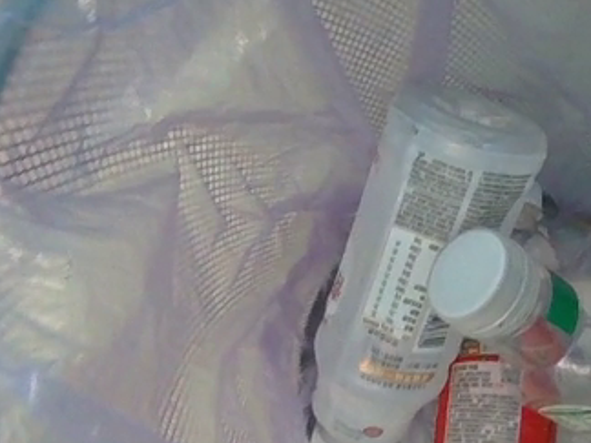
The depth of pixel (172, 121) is 217 mm.
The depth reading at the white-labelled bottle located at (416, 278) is 296 mm.
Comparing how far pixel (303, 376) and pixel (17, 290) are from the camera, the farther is pixel (303, 376).
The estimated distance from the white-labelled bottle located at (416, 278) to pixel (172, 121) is 128 mm.
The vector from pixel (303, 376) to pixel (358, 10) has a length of 199 mm.
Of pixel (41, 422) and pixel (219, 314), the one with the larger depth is pixel (219, 314).
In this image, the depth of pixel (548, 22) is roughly 261 mm.
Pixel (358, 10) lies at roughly 237 mm from the camera.
